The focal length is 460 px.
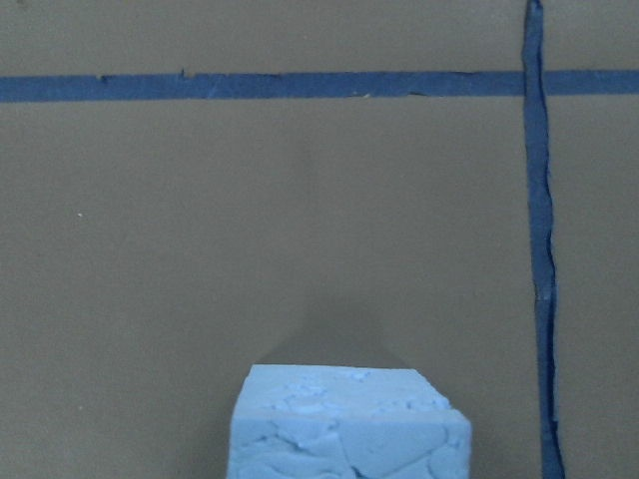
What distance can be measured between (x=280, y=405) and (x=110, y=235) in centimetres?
9.6

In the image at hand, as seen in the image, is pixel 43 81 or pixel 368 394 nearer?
pixel 368 394

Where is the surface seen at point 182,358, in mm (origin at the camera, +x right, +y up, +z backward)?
(-52, -44, -175)

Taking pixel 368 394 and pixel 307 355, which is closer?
pixel 368 394

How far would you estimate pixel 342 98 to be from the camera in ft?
0.592

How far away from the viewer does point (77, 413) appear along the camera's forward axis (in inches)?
6.78

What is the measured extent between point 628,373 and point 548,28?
0.140 m

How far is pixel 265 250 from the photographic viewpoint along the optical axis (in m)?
0.178

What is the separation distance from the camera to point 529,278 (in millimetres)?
181

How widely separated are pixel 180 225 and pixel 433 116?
0.350 ft

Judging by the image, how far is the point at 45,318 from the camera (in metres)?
0.173

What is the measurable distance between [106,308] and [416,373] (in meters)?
0.119

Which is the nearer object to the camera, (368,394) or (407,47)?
(368,394)

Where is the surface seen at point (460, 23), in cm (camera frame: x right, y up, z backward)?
(5.6, 8.7, -18.4)

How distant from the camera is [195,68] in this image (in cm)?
17.8

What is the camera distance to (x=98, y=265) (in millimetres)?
174

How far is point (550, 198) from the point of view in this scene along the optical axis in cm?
18.2

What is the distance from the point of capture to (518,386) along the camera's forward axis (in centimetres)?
18.0

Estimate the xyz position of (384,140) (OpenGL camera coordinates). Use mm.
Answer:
(25, 40, -181)

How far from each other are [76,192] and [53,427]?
3.47 inches

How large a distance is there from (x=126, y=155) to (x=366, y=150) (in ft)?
0.301
